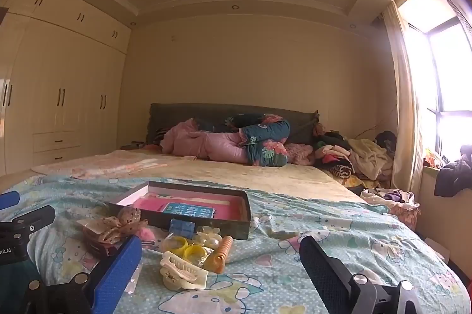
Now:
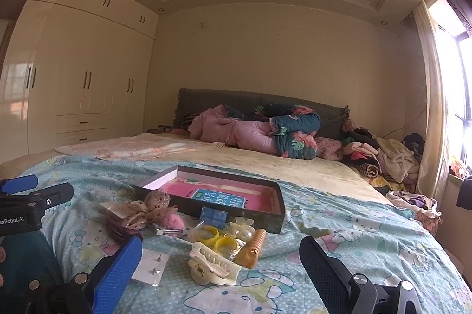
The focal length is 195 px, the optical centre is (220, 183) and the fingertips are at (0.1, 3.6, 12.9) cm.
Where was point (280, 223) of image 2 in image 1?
[247, 230]
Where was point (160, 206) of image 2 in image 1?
[132, 221]
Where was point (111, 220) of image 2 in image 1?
[88, 236]
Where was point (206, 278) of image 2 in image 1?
[176, 284]
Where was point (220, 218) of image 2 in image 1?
[188, 229]
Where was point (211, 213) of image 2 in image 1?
[180, 224]
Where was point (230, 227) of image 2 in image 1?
[198, 236]
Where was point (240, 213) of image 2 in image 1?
[208, 222]
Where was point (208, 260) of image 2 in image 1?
[178, 268]
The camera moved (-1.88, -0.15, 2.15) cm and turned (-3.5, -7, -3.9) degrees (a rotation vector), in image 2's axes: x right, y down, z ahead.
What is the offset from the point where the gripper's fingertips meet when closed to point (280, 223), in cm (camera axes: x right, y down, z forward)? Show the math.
In image 1: (247, 230)
Lens distortion: too large to triangulate
Depth by eye ≈ 33.4 cm
Right of the camera ≈ 10.8 cm
Down from the camera ≈ 7.3 cm
Offset = (right, down, depth) − fingertips = (10.8, 7.3, 33.4) − (0.1, 3.6, 12.9) = (10.7, 3.7, 20.5) cm
Would closing now pinch that exact spot? no
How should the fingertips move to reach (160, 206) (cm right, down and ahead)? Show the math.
In image 1: (132, 221)
Lens distortion: small
Without the rotation = (132, 221) rotated by (3.5, 7, 3.9) degrees = (158, 202)
Shift in y = 202 − 206 = -4 px, too small to triangulate
Depth by eye ≈ 32.6 cm
Right of the camera ≈ -10.4 cm
Down from the camera ≈ 4.1 cm
Offset = (right, down, depth) − fingertips = (-10.4, 4.1, 32.6) − (0.1, 3.6, 12.9) = (-10.5, 0.5, 19.7) cm
Would closing now pinch that exact spot? no
